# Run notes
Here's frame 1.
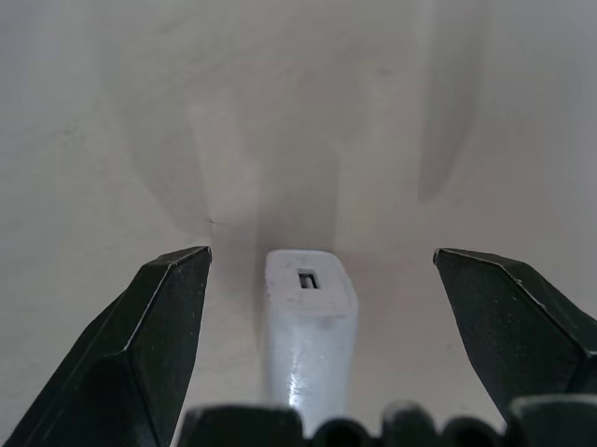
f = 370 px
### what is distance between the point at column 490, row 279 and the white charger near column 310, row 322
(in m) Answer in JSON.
{"answer_m": 0.042}

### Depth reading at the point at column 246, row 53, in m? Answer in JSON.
{"answer_m": 0.094}

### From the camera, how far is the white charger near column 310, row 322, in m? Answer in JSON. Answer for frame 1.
{"answer_m": 0.092}

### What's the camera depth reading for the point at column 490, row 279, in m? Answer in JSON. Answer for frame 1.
{"answer_m": 0.079}

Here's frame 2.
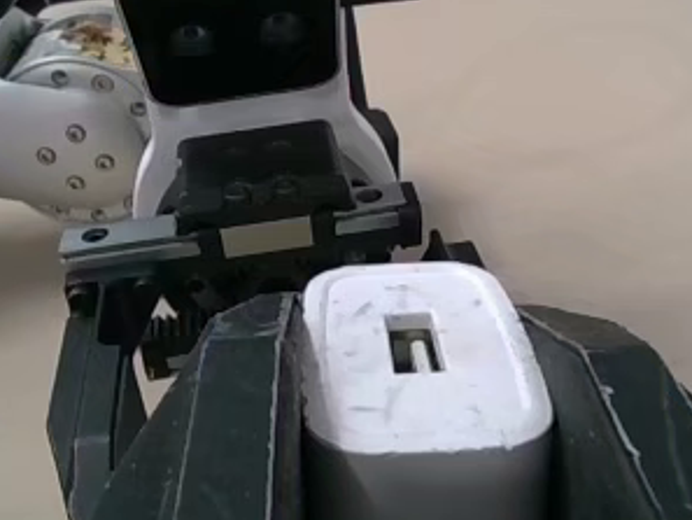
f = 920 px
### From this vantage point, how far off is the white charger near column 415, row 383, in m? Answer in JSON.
{"answer_m": 0.083}

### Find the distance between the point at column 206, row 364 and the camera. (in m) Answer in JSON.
{"answer_m": 0.077}

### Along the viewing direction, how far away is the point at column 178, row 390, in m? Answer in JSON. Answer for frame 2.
{"answer_m": 0.074}

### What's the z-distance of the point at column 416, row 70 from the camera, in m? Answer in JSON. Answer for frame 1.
{"answer_m": 0.099}

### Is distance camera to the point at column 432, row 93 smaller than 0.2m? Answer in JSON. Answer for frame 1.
{"answer": true}

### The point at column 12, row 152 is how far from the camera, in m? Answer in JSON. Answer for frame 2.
{"answer_m": 0.284}

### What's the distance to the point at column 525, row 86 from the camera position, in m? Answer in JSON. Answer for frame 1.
{"answer_m": 0.104}

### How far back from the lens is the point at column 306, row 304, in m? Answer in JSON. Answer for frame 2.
{"answer_m": 0.096}

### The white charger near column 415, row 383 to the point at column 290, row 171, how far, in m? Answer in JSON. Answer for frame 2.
{"answer_m": 0.111}

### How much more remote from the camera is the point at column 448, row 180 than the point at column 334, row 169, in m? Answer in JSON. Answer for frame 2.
{"answer_m": 0.146}

